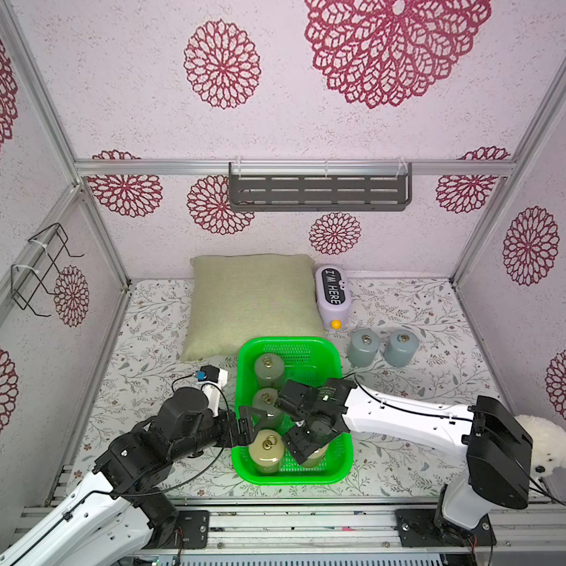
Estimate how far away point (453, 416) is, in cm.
47.2
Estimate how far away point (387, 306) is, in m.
1.170
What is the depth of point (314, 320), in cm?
101.0
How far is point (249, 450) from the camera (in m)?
0.785
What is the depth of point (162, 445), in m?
0.529
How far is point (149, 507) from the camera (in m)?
0.657
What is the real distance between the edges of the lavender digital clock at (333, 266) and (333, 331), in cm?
22.0
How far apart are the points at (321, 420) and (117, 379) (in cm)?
67.3
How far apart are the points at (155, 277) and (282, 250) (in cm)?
47.3
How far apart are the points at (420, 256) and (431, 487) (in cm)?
74.7
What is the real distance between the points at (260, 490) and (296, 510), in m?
0.092
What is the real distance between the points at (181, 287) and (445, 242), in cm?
91.0
